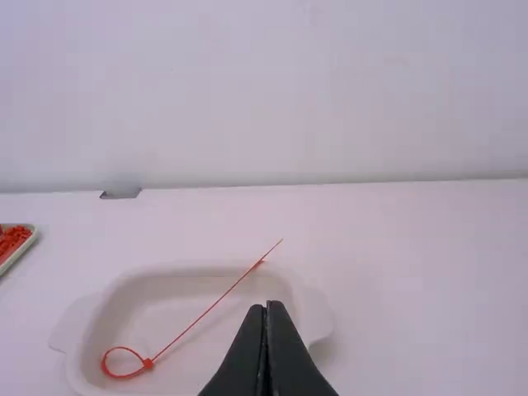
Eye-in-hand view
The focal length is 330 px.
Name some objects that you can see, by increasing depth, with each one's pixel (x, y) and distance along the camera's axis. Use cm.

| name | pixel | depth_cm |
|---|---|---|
| red zip tie | [148, 363] | 28.3 |
| white container | [143, 311] | 33.5 |
| white tray | [16, 255] | 40.7 |

